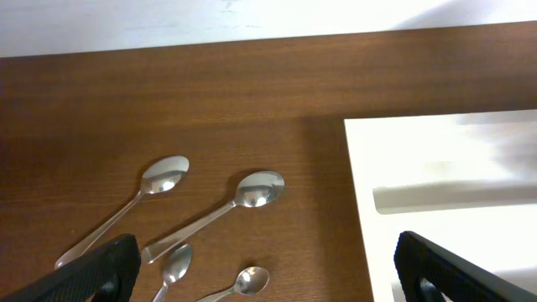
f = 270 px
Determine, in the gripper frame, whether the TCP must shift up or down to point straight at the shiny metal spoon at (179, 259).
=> Go down.
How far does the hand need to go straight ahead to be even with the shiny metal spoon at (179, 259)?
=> 15.1 cm ahead.
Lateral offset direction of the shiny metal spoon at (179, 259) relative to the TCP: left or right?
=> Left, no doubt.
